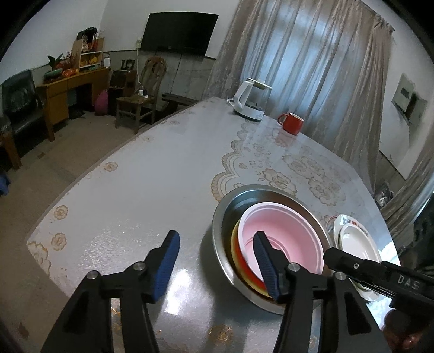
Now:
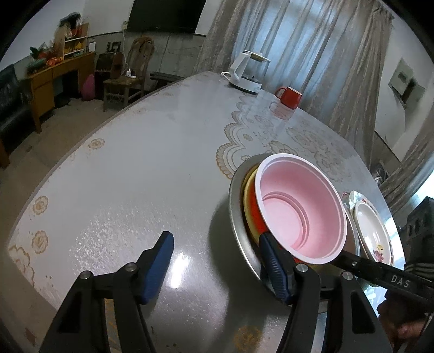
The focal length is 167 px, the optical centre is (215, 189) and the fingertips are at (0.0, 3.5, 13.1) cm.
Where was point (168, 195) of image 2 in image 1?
[168, 215]
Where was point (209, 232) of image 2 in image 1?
[200, 250]
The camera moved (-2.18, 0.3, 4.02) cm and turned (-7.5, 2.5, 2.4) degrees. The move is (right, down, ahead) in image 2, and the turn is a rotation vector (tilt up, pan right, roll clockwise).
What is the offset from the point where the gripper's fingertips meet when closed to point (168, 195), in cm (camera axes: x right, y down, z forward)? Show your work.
Match in image 1: (168, 215)
Lens distortion: small
With the camera's turn undone = (168, 215) rotated by (7.5, -2.5, -2.4) degrees = (161, 195)
Disparity in x = 161 - 168 = -7 px, too small to triangulate
Estimated depth ~ 17.6 cm
Right of the camera ~ -5.1 cm
Down from the camera ~ 0.6 cm
Offset = (right, down, depth) - fingertips = (-5.1, 0.6, 17.6) - (0.0, 3.5, 13.1) = (-5.1, -2.9, 4.5) cm
Between the fingers? no
